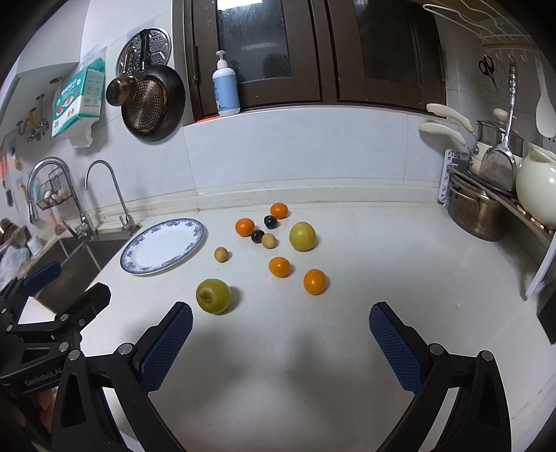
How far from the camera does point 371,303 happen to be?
0.271 m

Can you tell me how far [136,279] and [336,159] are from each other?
532 millimetres

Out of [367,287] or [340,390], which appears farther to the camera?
[367,287]

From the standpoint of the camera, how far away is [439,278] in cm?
28.5

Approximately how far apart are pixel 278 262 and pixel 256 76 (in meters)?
0.495

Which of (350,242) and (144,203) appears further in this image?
(144,203)

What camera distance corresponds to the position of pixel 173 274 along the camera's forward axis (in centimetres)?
36.1

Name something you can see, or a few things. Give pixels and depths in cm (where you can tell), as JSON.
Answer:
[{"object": "blue-rimmed white plate", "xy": [137, 259], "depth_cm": 40.7}, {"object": "cream jug", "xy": [537, 184]}]

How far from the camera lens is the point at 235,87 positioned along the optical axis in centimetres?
42.9

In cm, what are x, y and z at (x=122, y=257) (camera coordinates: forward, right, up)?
(40.0, -36.9, -4.3)

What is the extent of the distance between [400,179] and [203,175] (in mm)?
547

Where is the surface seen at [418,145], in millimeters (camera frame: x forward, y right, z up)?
(447, 369, 250)

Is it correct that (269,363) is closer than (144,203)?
Yes

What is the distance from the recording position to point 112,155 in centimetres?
51.5

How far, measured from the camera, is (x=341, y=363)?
0.672ft

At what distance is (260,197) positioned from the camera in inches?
22.12

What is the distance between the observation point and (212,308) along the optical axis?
264 millimetres

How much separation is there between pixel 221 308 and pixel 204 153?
425 millimetres
